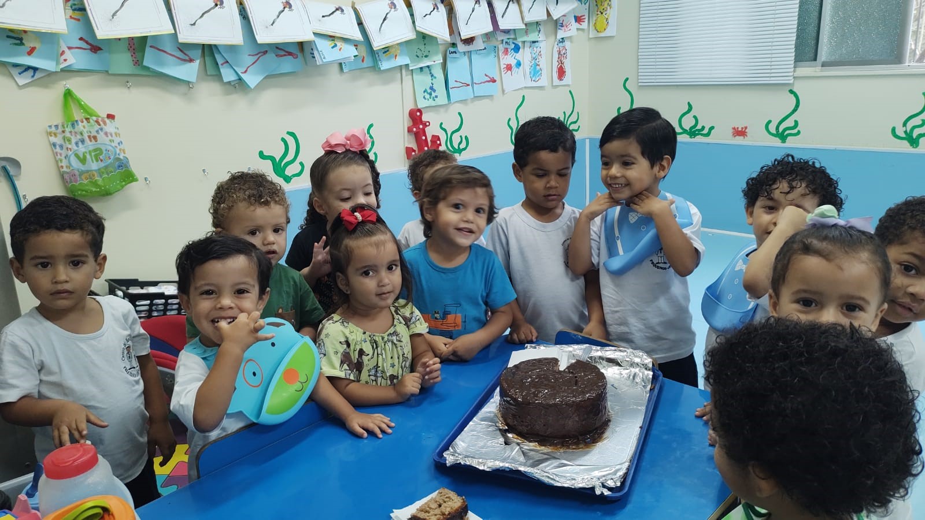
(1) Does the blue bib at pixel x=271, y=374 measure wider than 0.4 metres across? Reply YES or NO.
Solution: NO
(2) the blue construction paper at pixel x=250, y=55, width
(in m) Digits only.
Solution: 0.18
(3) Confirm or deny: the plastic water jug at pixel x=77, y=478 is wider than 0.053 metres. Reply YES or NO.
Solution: YES
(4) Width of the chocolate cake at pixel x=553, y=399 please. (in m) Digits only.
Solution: 0.21
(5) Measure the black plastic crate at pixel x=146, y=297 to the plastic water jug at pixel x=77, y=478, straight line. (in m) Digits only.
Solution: 1.32
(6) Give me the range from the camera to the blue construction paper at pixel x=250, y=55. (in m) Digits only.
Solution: 2.78
